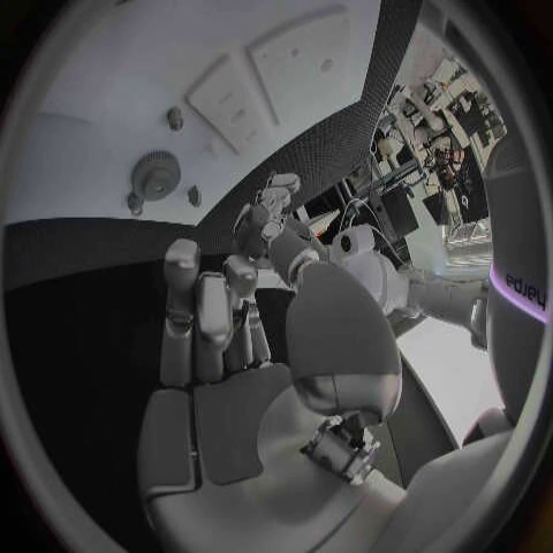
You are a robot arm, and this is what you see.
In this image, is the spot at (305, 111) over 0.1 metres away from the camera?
Yes.
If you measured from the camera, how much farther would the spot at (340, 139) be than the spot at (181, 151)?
Around 0.148 metres.
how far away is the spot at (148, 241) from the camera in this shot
Around 0.244 metres.
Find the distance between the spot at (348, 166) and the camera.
Around 0.459 metres.
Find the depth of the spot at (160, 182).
Around 0.138 metres.
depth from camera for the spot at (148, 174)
Around 0.122 metres.
